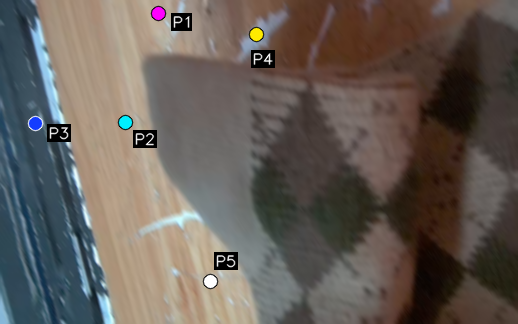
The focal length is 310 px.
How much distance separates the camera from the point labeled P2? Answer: about 15.8 cm
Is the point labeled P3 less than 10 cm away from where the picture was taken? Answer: no
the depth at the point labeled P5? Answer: about 14.0 cm
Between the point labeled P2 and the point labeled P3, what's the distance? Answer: about 8.4 cm
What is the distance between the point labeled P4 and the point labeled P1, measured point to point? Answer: about 4.8 cm
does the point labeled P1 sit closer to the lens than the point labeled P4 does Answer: no
